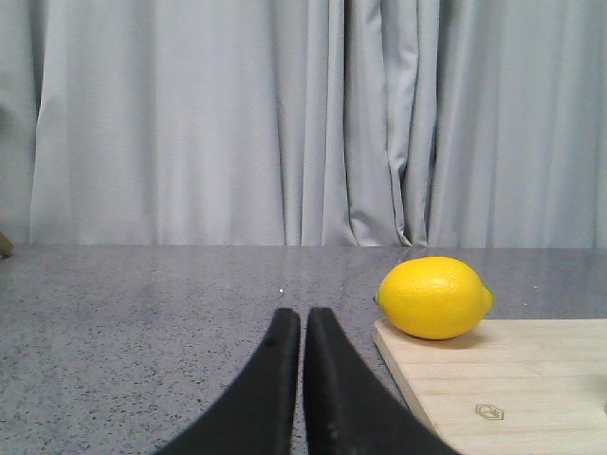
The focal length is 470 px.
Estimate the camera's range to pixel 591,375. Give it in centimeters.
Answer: 35 cm
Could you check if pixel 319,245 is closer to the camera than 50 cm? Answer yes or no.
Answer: no
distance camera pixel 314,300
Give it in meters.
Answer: 0.51 m
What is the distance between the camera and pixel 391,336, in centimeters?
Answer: 39 cm
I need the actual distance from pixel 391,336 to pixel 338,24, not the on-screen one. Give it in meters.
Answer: 0.46 m
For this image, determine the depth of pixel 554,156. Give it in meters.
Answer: 0.76 m
